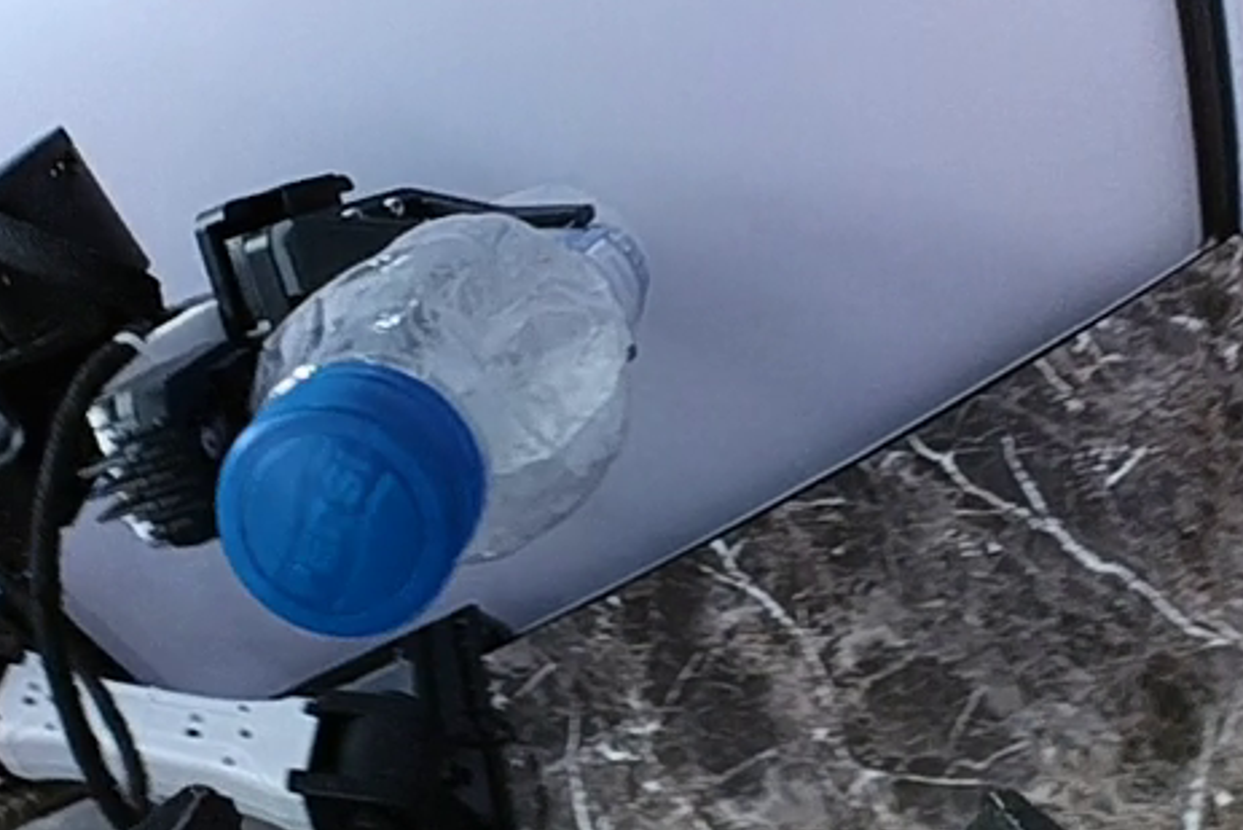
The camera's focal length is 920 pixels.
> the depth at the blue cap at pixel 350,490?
Estimated at 9.7 centimeters.
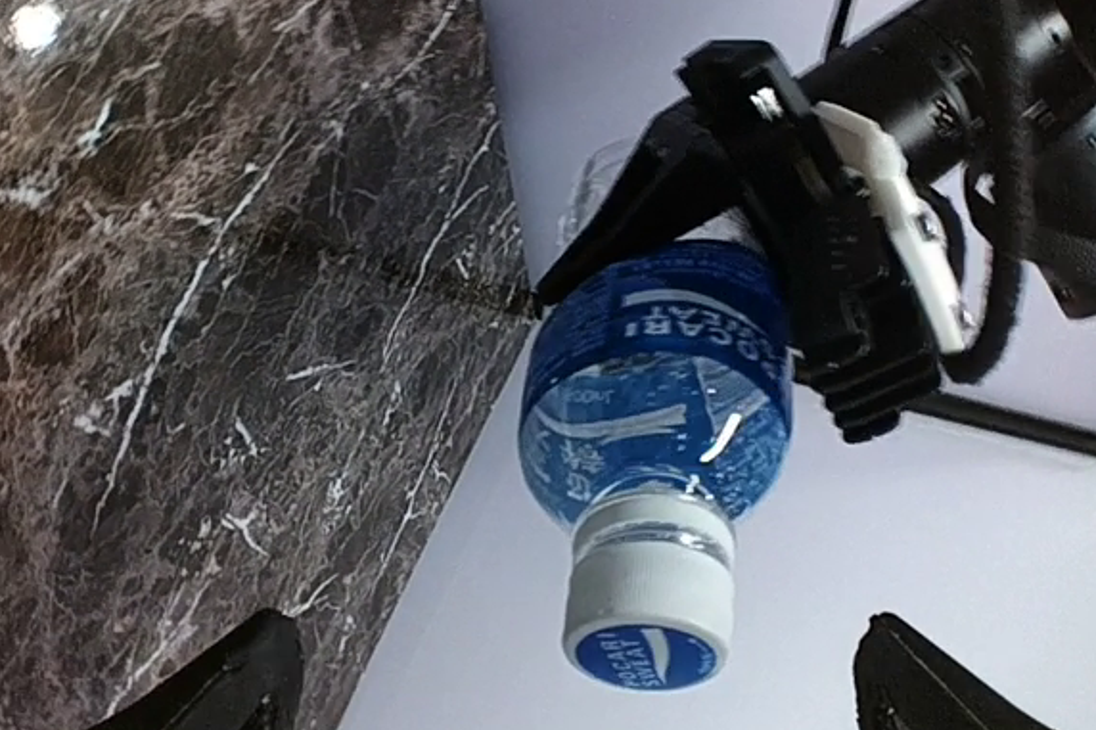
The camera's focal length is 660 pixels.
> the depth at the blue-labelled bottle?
Estimated at 12.5 centimeters.
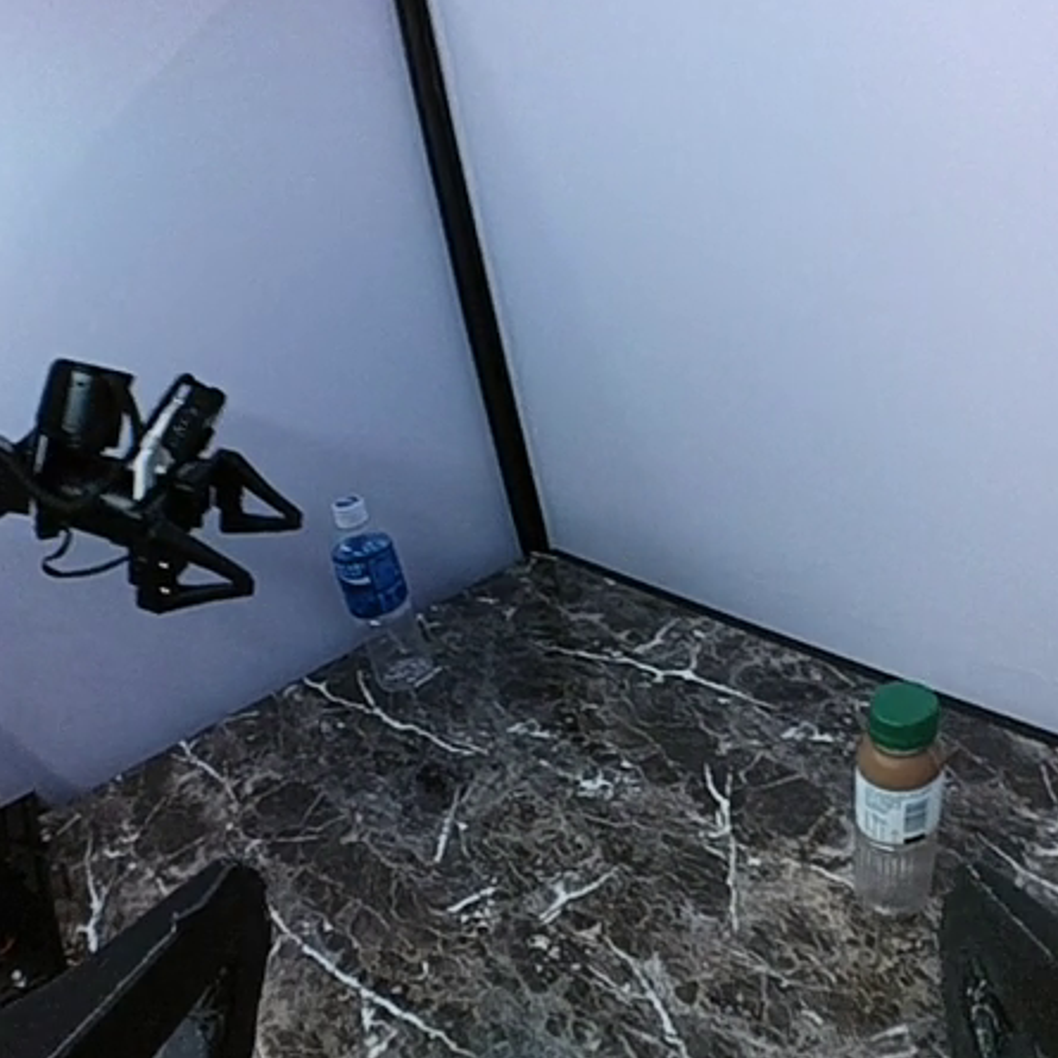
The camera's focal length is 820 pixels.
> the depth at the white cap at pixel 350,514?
Estimated at 77.2 centimeters.
